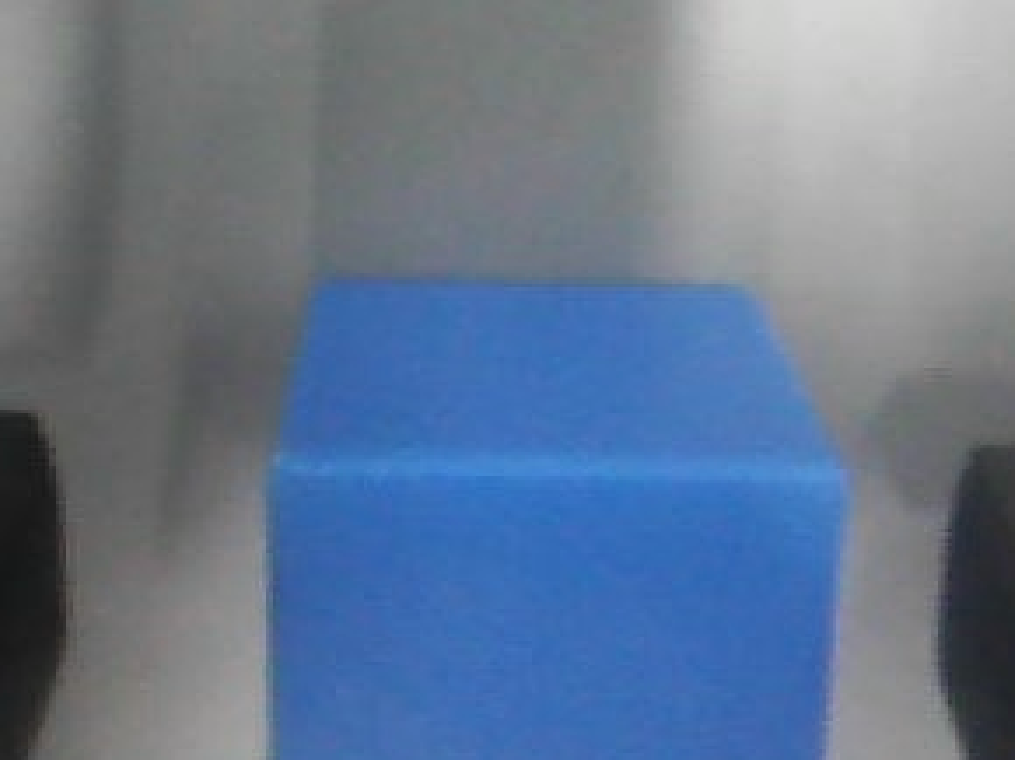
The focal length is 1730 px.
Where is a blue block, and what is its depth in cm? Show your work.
Pixel: (561, 499)
Opposite edges: (271, 623), (831, 623)
Size in the image = 831 - 271 = 560 px
True size ≈ 3.2 cm
Depth = focal length * true size / size in the image = 1730 * 3.2 / 560 = 9.9 cm
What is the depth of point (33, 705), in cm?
11.3
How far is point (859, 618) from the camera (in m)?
0.14
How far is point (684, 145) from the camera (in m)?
0.13
